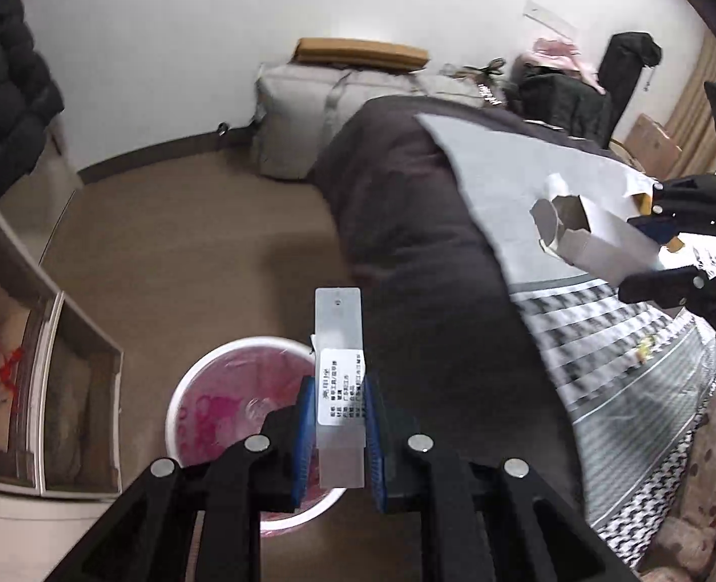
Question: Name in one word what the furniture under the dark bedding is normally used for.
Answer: Sleeping

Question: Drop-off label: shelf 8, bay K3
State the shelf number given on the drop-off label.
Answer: Shelf 8

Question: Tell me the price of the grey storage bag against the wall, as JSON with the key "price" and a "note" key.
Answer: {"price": null, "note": "The photo can't show what the bag cost."}

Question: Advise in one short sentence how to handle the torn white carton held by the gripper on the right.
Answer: Grip it lightly so the thin walls don't get crushed.

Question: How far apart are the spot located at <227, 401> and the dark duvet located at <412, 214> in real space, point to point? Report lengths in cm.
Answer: roughly 41.9 cm

